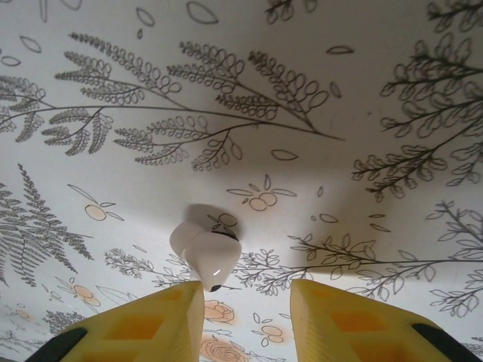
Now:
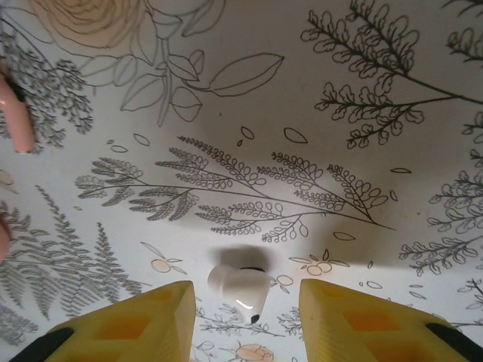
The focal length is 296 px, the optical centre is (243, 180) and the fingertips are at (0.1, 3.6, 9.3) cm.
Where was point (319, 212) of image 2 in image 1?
[250, 123]
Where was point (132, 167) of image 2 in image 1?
[32, 86]
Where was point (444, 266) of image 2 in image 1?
[408, 186]
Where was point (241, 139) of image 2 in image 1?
[141, 28]
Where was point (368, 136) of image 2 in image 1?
[291, 1]
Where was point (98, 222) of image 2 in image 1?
[18, 164]
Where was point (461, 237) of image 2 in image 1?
[425, 143]
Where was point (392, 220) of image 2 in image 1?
[337, 126]
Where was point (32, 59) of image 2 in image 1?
out of view
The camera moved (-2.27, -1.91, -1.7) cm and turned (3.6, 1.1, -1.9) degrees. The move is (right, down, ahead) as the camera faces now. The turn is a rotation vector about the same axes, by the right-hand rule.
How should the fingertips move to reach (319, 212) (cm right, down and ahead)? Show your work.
Same point in image 1: (250, 123)
Lens distortion: small
With the camera's turn undone = (250, 123) rotated by (-3.6, -1.1, 1.9) degrees = (246, 142)
Parallax in x = 246 − 319 = -73 px
Pixels from centre = 246 − 243 = 3 px
Depth = (focal length × move right − pixels from centre × move ahead) ÷ parallax = (296 × (-2.27) − 3 × (-1.7)) ÷ (-73) = (-671.92 − (-5.1)) ÷ (-73) = -666.82 ÷ (-73) = 9.1 cm
Right of the camera = (x − centre x) × depth ÷ focal length = (319 − 243) × 9.1 ÷ 296 = 2.3 cm
Down from the camera = (y − centre y) × depth ÷ focal length = (212 − 180) × 9.1 ÷ 296 = 1.0 cm
Offset = (right, down, depth) − fingertips = (2.3, 1.0, 9.1) − (0.1, 3.6, 9.3) = (2.2, -2.6, -0.2) cm
Between the fingers? no
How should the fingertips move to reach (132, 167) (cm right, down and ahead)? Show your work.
Same point in image 1: (32, 86)
Lens distortion: small
With the camera's turn undone = (32, 86) rotated by (-3.6, -1.1, 1.9) degrees = (30, 98)
Parallax in x = 30 − 132 = -102 px
Pixels from centre = 30 − 243 = -213 px
Depth = (focal length × move right − pixels from centre × move ahead) ÷ parallax = (296 × (-2.27) − (-213) × (-1.7)) ÷ (-102) = (-671.92 − 362.1) ÷ (-102) = -1034.02 ÷ (-102) = 10.1 cm
Right of the camera = (x − centre x) × depth ÷ focal length = (132 − 243) × 10.1 ÷ 296 = -3.8 cm
Down from the camera = (y − centre y) × depth ÷ focal length = (167 − 180) × 10.1 ÷ 296 = -0.4 cm
Offset = (right, down, depth) − fingertips = (-3.8, -0.4, 10.1) − (0.1, 3.6, 9.3) = (-3.9, -4.0, 0.8) cm
Between the fingers? no
